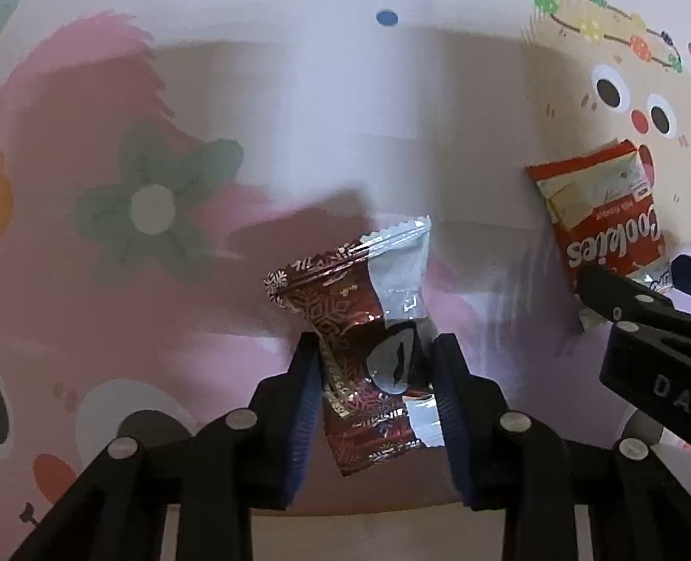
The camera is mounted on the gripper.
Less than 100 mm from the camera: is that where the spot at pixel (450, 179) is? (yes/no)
No
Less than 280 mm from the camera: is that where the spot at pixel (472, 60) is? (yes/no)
Yes
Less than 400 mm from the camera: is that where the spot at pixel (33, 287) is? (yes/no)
Yes
